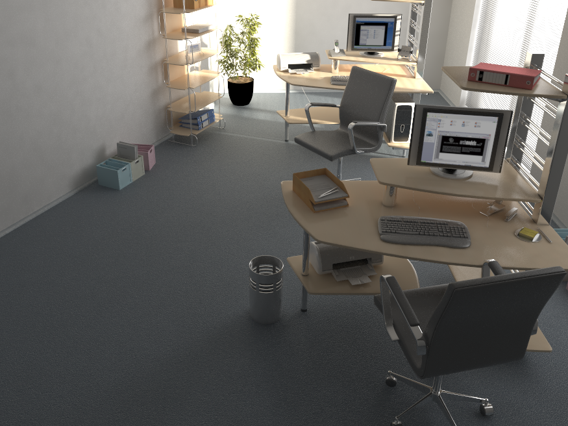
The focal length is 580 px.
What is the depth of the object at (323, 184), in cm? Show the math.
Opposite edges: (293, 191), (343, 182)
Physical size ≈ 30.1 cm
Apparent size = √((343 − 293)² + (191 − 182)²) = 51 px
Depth = focal length × physical size ÷ apparent size = 580 × 30.1 ÷ 51 = 342.3 cm
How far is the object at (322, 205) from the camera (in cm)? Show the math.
Opposite edges: (293, 186), (348, 205)
Physical size ≈ 35.2 cm
Apparent size = √((348 − 293)² + (205 − 186)²) = 58 px
Depth = focal length × physical size ÷ apparent size = 580 × 35.2 ÷ 58 = 352.0 cm
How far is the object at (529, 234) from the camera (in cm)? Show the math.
Opposite edges: (515, 231), (541, 239)
Physical size ≈ 14.3 cm
Apparent size = √((541 − 515)² + (239 − 231)²) = 27 px
Depth = focal length × physical size ÷ apparent size = 580 × 14.3 ÷ 27 = 307.2 cm
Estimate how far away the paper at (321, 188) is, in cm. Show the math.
Opposite edges: (300, 179), (348, 197)
Physical size ≈ 30.3 cm
Apparent size = √((348 − 300)² + (197 − 179)²) = 51 px
Depth = focal length × physical size ÷ apparent size = 580 × 30.3 ÷ 51 = 344.6 cm
